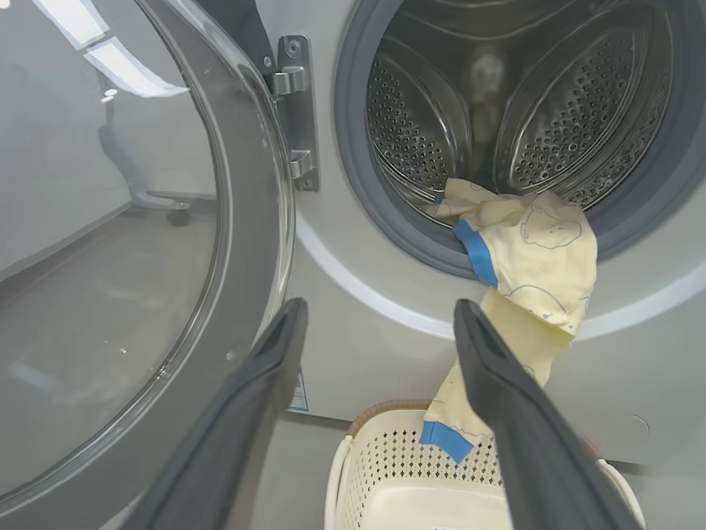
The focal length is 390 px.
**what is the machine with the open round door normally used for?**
washing laundry

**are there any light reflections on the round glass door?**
yes, there's a bright white reflection near the top of the door.

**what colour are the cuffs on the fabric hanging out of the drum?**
the cuffs are blue.

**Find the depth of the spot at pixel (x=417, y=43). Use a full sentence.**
In this image, the depth of the spot at pixel (x=417, y=43) is roughly 23.6 inches.

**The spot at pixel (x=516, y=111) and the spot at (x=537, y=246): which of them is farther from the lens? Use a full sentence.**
For the spot at pixel (x=516, y=111) versus the spot at (x=537, y=246), the deeper object is the spot at pixel (x=516, y=111).

